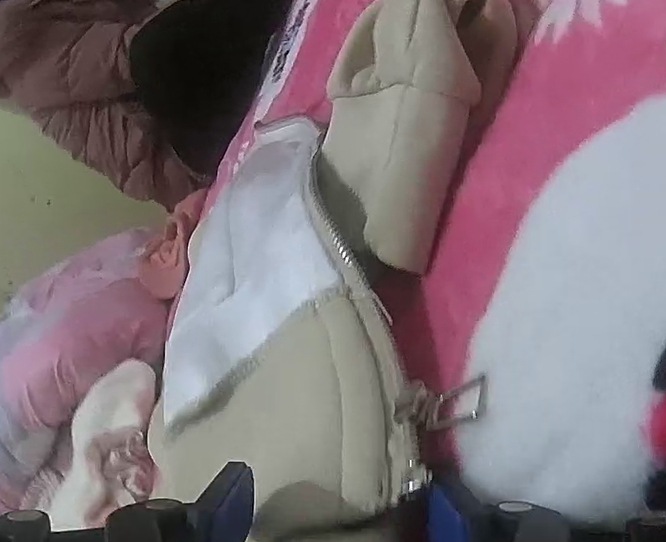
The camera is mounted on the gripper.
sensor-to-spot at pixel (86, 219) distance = 247.2 cm
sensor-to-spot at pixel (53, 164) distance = 235.1 cm
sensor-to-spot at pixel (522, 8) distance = 22.0 cm
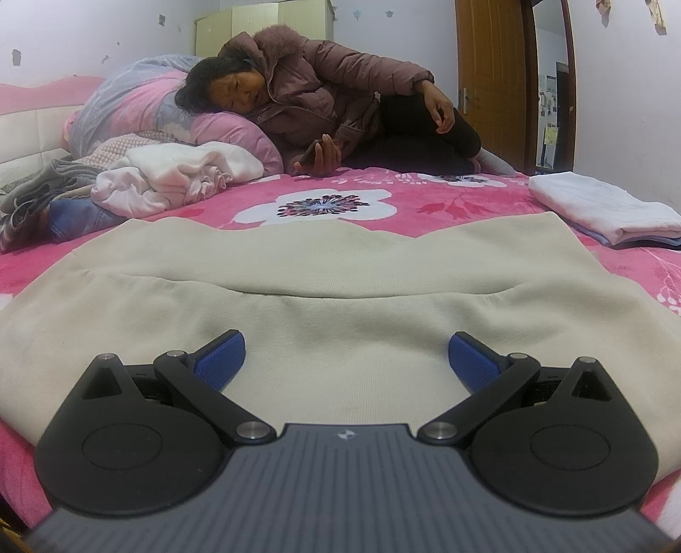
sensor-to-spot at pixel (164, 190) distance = 54.0 cm
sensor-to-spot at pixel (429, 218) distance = 42.1 cm
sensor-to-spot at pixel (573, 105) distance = 147.9 cm
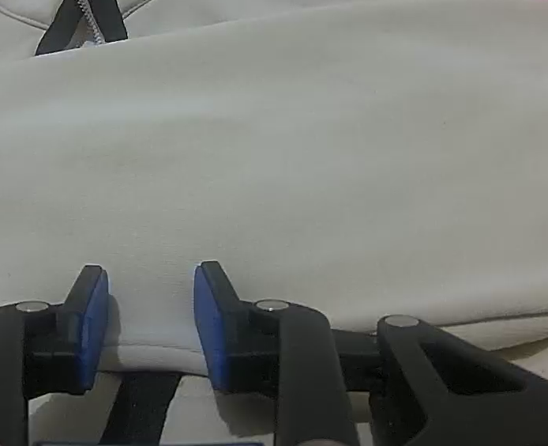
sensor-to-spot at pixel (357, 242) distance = 16.9 cm
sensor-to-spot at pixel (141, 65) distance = 23.1 cm
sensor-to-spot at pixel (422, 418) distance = 7.0 cm
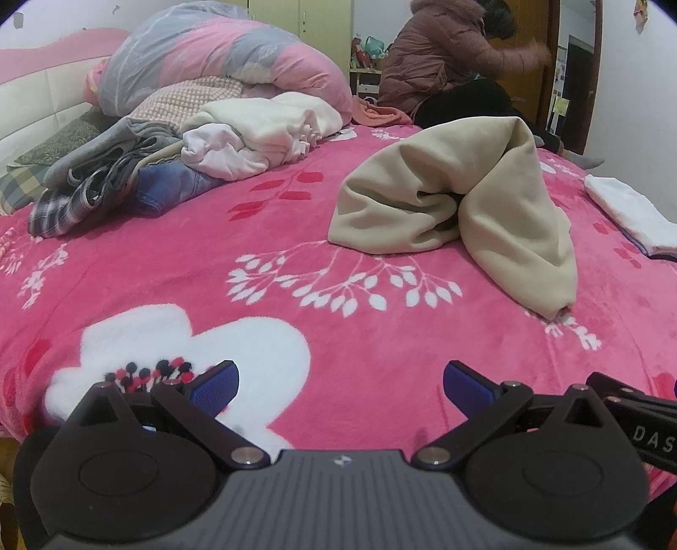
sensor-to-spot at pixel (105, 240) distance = 34.5 cm
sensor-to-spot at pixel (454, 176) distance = 27.8 cm
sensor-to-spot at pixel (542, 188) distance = 26.0 cm
